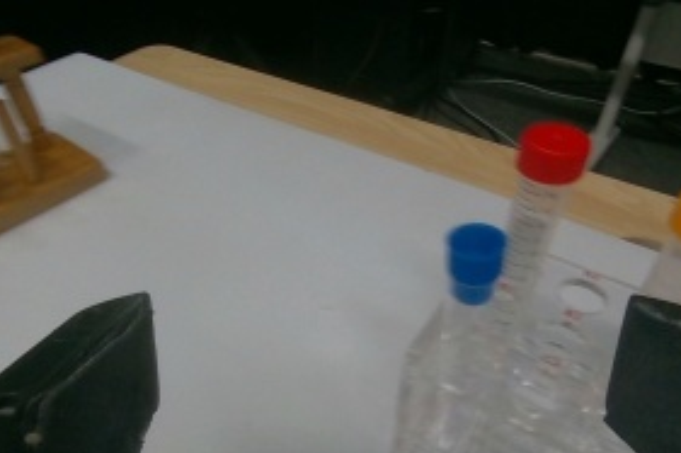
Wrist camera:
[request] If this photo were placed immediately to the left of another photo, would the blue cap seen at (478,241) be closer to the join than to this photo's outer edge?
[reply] yes
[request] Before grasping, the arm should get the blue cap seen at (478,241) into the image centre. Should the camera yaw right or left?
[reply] right
